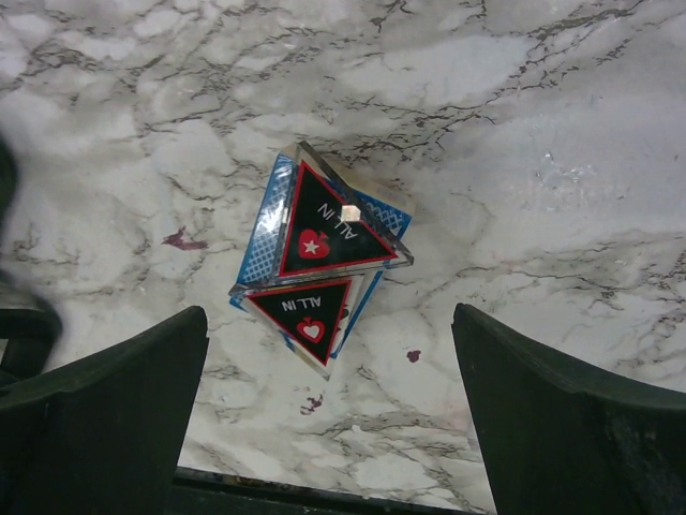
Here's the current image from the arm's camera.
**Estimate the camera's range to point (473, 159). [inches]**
7.3 inches.

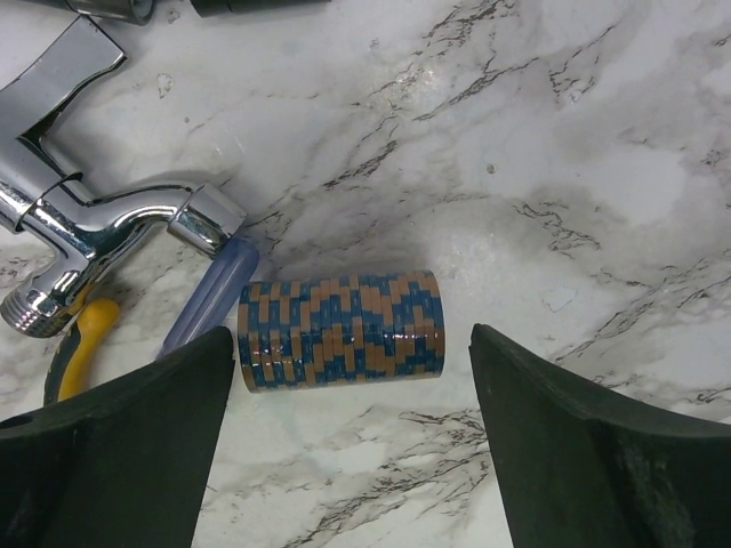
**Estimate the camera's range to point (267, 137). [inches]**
6.2 inches.

